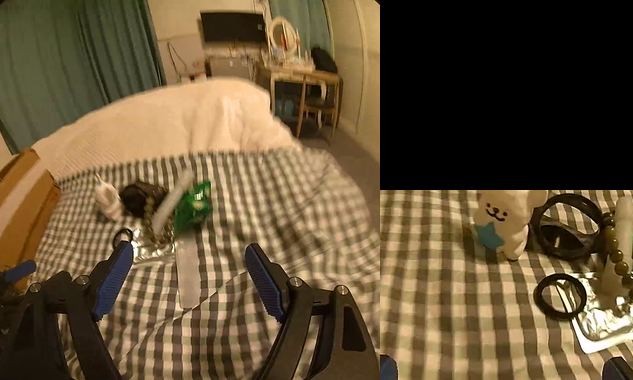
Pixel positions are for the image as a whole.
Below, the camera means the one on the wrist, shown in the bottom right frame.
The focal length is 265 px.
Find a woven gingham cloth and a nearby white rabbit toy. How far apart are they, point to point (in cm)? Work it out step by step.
Woven gingham cloth: at (440, 300), depth ≈ 18.6 cm
Nearby white rabbit toy: at (507, 220), depth ≈ 19.8 cm
Difference in the image plane ≈ 7.7 cm
Depth difference = 19.8 - 18.6 = 1.2 cm
Straight-line distance = √(difference in the image plane² + depth difference²) = √(7.7² + 1.2²) = 7.8 cm
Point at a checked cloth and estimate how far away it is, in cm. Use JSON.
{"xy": [444, 334], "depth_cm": 17.2}
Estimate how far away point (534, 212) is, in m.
0.232
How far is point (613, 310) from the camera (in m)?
0.204
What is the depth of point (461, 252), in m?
0.215
